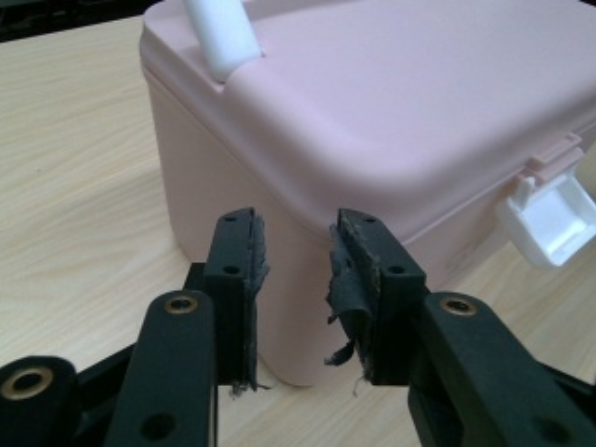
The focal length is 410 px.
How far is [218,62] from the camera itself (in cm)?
12.4

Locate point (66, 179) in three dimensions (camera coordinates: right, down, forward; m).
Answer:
(-0.180, -0.034, 0.298)

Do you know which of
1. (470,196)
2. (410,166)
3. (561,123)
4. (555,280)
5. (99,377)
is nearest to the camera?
(99,377)

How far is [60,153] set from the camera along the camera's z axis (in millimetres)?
317

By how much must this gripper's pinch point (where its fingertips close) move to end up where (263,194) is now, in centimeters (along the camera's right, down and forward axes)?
(-1.0, -1.6, 1.0)

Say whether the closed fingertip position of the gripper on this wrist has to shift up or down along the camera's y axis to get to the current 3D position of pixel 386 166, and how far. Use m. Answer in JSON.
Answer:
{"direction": "up", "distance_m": 0.021}

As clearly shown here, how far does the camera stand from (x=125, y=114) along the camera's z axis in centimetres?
36.6

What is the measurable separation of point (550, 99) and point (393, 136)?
7.9 centimetres

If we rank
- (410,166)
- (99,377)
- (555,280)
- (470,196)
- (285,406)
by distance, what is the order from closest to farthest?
(99,377), (410,166), (470,196), (285,406), (555,280)

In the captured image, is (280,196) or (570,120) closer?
(280,196)

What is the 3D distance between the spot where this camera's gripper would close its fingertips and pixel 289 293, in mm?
41

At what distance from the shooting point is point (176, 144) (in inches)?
7.38

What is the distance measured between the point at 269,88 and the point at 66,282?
0.20 metres

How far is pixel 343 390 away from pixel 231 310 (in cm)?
16.7

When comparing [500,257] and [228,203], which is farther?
[500,257]

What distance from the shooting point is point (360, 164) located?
0.10 m

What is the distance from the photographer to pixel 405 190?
3.90 inches

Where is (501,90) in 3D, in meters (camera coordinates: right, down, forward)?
(0.069, -0.045, 0.144)

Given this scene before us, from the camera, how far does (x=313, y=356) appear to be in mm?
183

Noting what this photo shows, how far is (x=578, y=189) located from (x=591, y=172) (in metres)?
0.26

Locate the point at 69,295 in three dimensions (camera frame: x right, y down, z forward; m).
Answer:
(-0.139, 0.044, 0.234)

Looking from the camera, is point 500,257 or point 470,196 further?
point 500,257

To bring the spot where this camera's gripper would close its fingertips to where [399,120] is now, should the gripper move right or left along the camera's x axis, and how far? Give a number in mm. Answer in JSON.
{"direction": "right", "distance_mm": 28}

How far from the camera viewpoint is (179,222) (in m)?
0.24

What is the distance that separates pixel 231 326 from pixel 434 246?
10.3 centimetres

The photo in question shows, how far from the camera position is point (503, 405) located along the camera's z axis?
5.1 cm

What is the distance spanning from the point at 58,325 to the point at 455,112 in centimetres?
22.7
